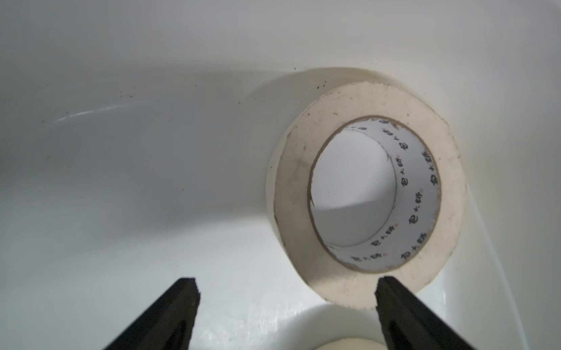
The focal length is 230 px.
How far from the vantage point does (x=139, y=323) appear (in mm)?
69

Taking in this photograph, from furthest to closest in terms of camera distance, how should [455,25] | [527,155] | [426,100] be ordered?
[426,100], [527,155], [455,25]

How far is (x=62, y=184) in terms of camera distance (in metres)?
0.130

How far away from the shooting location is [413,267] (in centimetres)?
12.8

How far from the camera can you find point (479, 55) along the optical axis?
0.342ft

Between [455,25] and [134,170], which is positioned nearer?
[455,25]

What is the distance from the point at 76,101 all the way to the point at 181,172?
0.213 ft

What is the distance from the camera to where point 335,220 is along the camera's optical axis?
156 mm

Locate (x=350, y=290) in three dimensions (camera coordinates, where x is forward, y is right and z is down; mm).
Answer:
(121, 37, 57)

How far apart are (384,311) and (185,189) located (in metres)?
0.118

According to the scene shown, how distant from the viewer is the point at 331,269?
11.9cm

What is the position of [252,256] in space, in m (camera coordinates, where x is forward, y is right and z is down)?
(0.148, -0.018, 0.048)

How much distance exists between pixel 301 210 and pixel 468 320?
153mm

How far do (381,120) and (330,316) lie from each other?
0.125 metres

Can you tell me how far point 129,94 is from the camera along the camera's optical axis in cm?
13.1

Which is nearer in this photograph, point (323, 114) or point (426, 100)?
point (323, 114)

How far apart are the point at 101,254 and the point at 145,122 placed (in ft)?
0.247

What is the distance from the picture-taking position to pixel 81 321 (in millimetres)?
134

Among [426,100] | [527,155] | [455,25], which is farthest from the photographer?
[426,100]

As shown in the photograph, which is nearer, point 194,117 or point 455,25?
point 455,25

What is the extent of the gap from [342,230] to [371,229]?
22mm

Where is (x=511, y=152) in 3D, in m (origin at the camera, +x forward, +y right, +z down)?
(0.122, 0.129, -0.012)

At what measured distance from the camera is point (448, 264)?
16.8 cm
